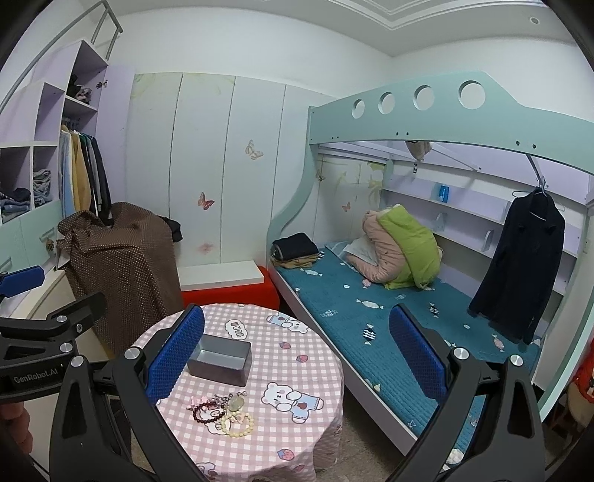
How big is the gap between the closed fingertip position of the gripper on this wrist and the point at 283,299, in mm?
1625

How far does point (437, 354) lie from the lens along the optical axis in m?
0.067

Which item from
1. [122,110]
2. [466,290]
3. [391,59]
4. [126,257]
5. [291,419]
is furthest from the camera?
[391,59]

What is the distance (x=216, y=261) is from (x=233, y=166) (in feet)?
2.489

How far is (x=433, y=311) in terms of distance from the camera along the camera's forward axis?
4.042 ft

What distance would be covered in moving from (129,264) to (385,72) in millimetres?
2686

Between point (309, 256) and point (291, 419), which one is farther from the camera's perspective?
point (309, 256)

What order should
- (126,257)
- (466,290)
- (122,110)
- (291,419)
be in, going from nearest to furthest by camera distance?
1. (291,419)
2. (126,257)
3. (122,110)
4. (466,290)

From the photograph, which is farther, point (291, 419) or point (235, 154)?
point (235, 154)

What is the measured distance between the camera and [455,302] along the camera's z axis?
1.310 meters

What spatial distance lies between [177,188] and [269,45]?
1351 mm

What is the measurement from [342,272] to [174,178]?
1.431m

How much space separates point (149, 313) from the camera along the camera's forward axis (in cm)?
87.1

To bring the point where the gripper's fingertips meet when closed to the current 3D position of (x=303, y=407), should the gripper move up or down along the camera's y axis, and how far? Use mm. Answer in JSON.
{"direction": "down", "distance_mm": 331}

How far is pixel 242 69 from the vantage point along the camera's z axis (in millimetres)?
1334

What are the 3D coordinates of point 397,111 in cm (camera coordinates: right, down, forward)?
(47.1, -60.6, 87.0)

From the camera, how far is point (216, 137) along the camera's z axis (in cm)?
145.3

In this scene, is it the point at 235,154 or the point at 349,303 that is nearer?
the point at 349,303

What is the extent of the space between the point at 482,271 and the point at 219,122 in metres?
2.214

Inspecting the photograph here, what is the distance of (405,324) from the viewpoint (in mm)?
93

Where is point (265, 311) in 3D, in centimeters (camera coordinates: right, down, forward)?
(-10.5, 23.8, 74.4)

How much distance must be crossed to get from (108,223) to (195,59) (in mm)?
1321

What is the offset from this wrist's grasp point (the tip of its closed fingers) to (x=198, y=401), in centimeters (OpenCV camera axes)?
(-21.9, 32.2, 25.4)

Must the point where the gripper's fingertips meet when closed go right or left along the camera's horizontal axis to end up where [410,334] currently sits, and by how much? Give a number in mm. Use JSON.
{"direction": "right", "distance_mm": 50}

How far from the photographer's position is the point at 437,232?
1565 mm

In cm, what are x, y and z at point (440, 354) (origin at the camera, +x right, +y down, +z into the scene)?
(5.4, 4.3, 6.6)

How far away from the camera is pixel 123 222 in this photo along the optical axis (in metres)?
1.105
